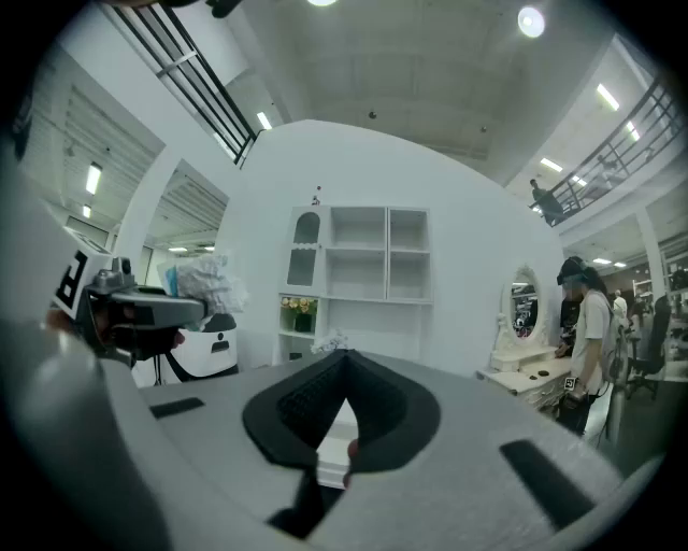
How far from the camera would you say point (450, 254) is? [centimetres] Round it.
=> Looks like 116 cm.
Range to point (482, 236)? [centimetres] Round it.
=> It's about 115 cm away.
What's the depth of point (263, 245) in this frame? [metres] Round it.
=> Maybe 1.44 m.
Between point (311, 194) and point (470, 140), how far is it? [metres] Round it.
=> Roughly 4.29 m in a straight line.
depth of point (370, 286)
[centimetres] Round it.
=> Approximately 120 cm.
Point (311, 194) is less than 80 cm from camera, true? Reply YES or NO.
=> NO
